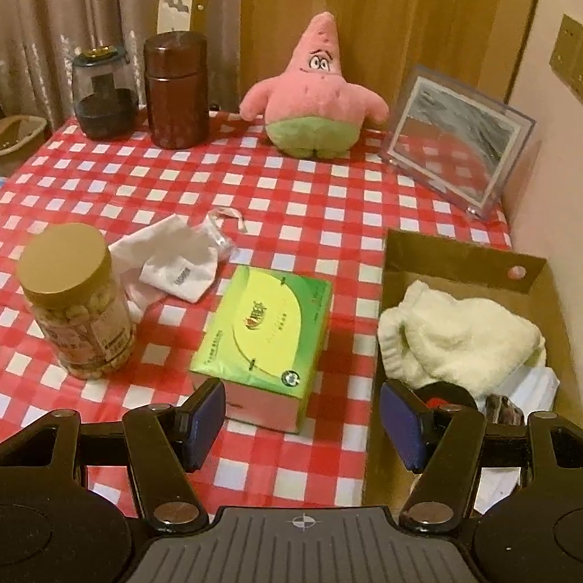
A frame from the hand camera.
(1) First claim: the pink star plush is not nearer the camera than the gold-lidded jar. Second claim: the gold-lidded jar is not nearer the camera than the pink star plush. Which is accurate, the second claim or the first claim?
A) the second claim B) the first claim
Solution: B)
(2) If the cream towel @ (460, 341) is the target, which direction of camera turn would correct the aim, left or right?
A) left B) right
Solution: B)
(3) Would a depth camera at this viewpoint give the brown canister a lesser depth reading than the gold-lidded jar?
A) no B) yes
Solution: A)
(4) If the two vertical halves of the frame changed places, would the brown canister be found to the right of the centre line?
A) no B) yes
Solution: B)
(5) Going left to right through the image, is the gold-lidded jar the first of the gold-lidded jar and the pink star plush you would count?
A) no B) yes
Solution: B)
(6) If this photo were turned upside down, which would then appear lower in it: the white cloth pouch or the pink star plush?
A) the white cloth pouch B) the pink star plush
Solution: B)
